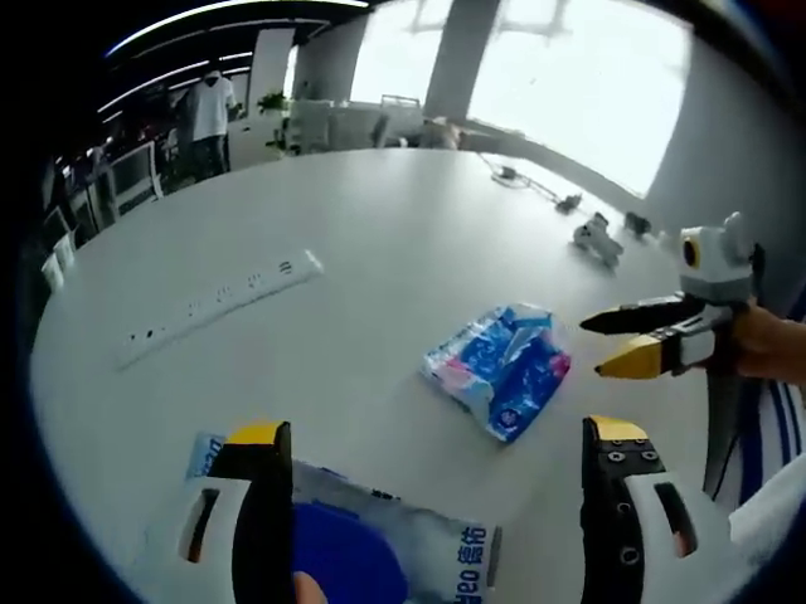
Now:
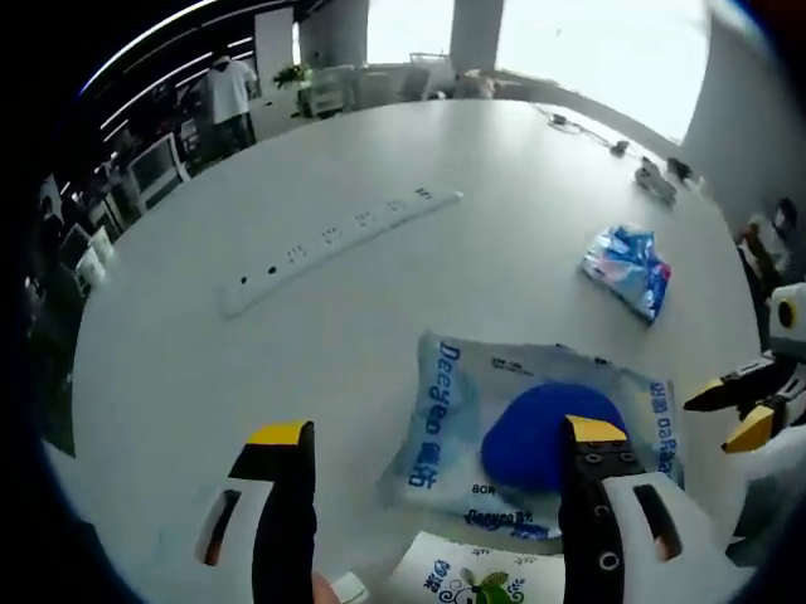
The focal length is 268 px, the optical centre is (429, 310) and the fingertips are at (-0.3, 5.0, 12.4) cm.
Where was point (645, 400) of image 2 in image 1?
[449, 547]
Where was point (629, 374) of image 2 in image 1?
[431, 515]
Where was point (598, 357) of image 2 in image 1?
[379, 491]
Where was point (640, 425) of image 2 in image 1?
[431, 576]
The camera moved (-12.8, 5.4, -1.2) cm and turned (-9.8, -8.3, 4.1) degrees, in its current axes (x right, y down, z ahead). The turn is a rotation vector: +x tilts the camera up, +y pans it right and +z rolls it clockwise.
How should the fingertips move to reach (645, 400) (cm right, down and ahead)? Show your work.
Match in image 1: (449, 547)
Lens distortion: too large to triangulate
Depth by eye ≈ 15.0 cm
Right of the camera ≈ 17.0 cm
Down from the camera ≈ 7.1 cm
Offset = (right, down, depth) − fingertips = (17.0, 7.1, 15.0) − (-0.3, 5.0, 12.4) = (17.3, 2.1, 2.6) cm
Would the fingertips close on that exact spot? no
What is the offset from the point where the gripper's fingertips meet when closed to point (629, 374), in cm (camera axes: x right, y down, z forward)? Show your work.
Match in image 1: (431, 515)
Lens distortion: too large to triangulate
Depth by eye ≈ 16.7 cm
Right of the camera ≈ 16.1 cm
Down from the camera ≈ 5.2 cm
Offset = (right, down, depth) − fingertips = (16.1, 5.2, 16.7) − (-0.3, 5.0, 12.4) = (16.4, 0.2, 4.3) cm
Would the fingertips close on that exact spot? no
